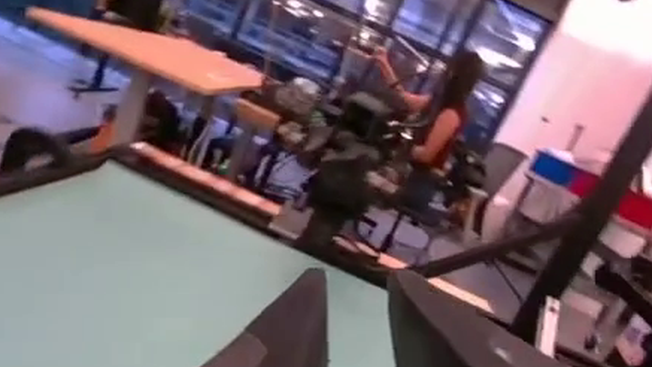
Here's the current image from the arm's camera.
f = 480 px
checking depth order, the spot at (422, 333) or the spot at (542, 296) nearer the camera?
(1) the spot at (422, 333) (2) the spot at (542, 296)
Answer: 1
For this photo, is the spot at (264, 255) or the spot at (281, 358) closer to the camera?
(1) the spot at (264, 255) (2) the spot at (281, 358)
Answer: 2
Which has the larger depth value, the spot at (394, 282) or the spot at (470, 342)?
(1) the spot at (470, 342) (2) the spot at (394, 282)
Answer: 2
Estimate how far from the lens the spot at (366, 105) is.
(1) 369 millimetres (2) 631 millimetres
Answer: 2
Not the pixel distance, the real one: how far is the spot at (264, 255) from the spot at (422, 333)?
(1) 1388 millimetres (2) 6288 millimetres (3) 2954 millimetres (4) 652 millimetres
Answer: 4
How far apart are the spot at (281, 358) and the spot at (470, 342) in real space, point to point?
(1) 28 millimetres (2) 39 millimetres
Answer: 1
